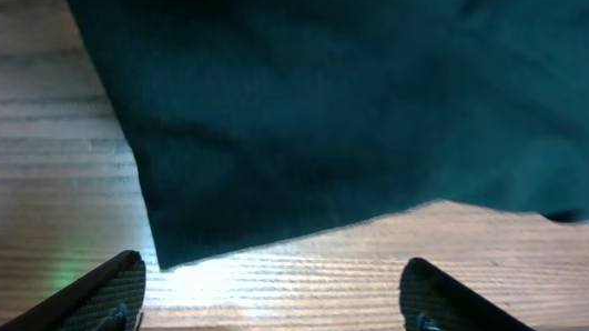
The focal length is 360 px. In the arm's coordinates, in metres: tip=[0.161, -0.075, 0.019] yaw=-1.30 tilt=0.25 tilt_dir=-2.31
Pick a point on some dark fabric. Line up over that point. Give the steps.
Dark fabric: pixel (354, 80)
Where the gripper would land: (259, 184)
Gap right in the picture ~ 0.028 m
Gap up in the picture ~ 0.037 m
Picture right, in the arm's axes = (cos(yaw), sin(yaw)) = (cos(-1.30), sin(-1.30)) = (0.267, -0.964)
Picture up, in the arm's axes = (-sin(yaw), cos(yaw)) = (0.964, 0.267)
Move = gap right * picture right + gap up * picture up = 0.028 * (0.267, -0.964) + 0.037 * (0.964, 0.267) = (0.043, -0.017) m
New position = tip + move = (0.161, -0.075) + (0.043, -0.017) = (0.204, -0.092) m
Distance to move = sqrt(0.043**2 + (-0.017)**2) = 0.046 m
Lined up before moving (within 0.02 m)? 0.046 >= 0.02, so no
